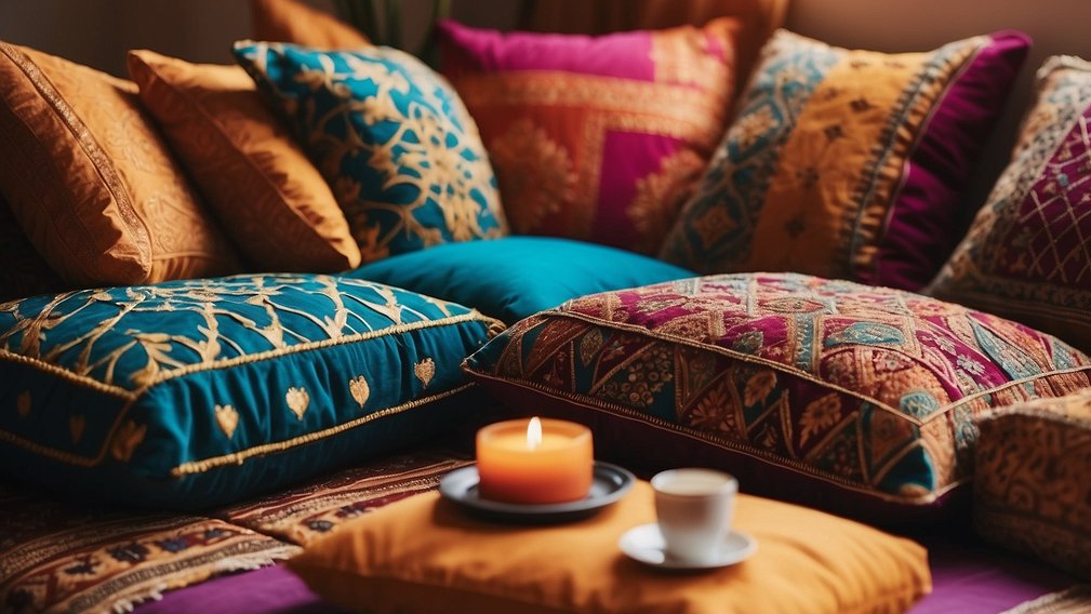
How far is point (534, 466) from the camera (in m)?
1.088
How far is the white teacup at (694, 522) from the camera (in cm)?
98.0
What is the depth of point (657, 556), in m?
1.012
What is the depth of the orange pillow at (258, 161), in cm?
179.0
